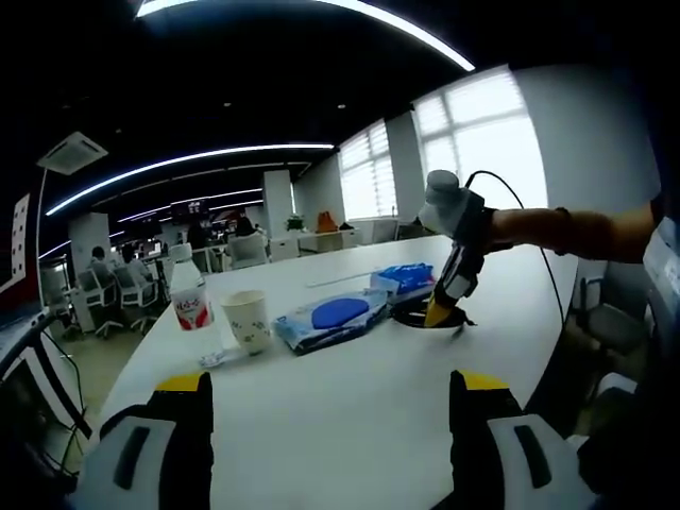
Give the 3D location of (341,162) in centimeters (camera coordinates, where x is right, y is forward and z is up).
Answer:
(11.5, 485.3, 251.1)

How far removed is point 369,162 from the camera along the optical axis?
4030 mm

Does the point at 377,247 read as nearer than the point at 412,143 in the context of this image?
Yes

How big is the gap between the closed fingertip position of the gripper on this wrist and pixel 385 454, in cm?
10.6

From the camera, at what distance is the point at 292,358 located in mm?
294

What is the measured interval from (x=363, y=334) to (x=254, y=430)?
22.3 cm

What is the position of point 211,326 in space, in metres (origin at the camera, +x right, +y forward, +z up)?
(-0.176, 0.275, -0.081)

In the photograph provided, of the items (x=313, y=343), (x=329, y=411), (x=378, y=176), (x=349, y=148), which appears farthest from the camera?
(x=349, y=148)

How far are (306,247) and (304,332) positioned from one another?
3.587 metres

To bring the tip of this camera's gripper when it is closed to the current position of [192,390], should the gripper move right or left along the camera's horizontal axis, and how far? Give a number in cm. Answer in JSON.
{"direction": "left", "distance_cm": 5.8}

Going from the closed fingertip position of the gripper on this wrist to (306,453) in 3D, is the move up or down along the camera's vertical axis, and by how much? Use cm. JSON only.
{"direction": "down", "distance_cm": 10.4}

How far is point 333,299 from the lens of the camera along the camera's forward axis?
0.446m

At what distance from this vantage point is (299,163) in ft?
18.184

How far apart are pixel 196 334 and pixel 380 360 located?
25.2cm

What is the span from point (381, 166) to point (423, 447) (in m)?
4.239

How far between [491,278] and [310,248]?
3491mm

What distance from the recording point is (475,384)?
7.9cm

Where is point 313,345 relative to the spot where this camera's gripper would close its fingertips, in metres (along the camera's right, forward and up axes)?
(-0.031, 0.190, -0.062)

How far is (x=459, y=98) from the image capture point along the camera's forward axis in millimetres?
1951

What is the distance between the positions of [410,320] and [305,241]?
3.622 meters

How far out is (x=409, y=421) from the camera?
0.533ft

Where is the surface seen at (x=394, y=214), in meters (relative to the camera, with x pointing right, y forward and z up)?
(1.010, 3.746, 0.958)

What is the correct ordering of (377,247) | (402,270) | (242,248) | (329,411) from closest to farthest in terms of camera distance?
(329,411) → (402,270) → (377,247) → (242,248)

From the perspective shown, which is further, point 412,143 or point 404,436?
point 412,143

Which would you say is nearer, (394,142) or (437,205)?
(437,205)

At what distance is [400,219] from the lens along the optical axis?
3.599m

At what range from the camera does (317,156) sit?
5466 mm
